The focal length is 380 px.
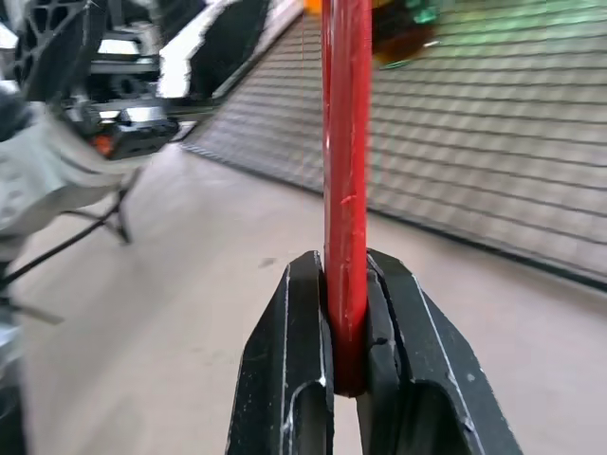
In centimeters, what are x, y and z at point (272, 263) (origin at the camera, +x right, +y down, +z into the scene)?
(-1.6, 2.2, 22.0)

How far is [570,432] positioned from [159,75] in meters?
0.222

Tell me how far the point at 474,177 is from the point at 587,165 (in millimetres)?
44

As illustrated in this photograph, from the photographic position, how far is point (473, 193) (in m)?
0.177

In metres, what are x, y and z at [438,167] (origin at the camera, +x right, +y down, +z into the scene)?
(0.073, -0.031, 0.197)

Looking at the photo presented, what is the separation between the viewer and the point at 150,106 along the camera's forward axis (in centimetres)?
18.4

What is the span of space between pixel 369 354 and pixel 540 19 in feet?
0.828

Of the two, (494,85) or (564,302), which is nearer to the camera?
(564,302)

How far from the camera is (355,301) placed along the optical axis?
0.065 meters

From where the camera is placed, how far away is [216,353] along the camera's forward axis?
0.660ft

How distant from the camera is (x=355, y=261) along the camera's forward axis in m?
0.064

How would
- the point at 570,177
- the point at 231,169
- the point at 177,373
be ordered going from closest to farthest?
1. the point at 570,177
2. the point at 177,373
3. the point at 231,169

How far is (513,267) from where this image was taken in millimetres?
148

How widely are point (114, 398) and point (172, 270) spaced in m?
0.087

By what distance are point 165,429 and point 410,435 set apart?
0.554 feet

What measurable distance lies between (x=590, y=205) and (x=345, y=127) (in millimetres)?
136

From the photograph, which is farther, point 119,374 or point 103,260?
point 103,260

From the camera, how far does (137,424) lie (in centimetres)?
20.0

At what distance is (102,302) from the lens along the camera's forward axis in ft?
0.941

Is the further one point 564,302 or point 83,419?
point 83,419

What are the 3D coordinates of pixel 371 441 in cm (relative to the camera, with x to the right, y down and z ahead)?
(1.2, 3.7, 6.4)

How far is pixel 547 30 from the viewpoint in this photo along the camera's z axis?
0.213 metres

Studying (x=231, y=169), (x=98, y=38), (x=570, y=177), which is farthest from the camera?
(x=231, y=169)
